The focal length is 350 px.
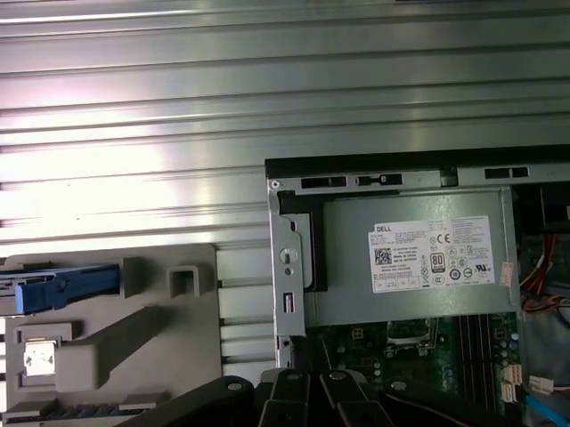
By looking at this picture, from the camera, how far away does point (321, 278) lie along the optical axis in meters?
0.205

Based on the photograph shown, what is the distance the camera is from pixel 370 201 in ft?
0.716

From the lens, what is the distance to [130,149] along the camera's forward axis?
1.237 feet

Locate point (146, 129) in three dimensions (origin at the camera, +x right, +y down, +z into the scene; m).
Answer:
(-0.150, -0.096, 0.379)

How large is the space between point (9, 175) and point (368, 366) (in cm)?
42.5

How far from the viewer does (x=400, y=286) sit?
217 mm

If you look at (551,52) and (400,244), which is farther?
(551,52)

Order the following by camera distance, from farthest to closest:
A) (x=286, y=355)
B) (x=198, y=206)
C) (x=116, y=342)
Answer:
(x=198, y=206) → (x=116, y=342) → (x=286, y=355)

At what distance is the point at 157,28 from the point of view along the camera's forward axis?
38.4cm

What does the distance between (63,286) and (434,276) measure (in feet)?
0.813

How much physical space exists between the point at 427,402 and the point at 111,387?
1.178 feet

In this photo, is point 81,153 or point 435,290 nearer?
point 435,290

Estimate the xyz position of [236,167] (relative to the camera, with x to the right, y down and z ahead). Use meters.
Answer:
(-0.052, -0.054, 0.378)

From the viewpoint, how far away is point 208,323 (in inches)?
14.33

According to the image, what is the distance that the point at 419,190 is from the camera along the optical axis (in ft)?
0.708

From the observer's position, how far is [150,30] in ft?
1.260

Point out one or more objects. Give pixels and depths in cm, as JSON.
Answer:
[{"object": "grey holder", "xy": [134, 347], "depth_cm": 30.5}, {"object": "disk", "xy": [63, 286], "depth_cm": 24.2}]

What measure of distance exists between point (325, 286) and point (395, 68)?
292 mm
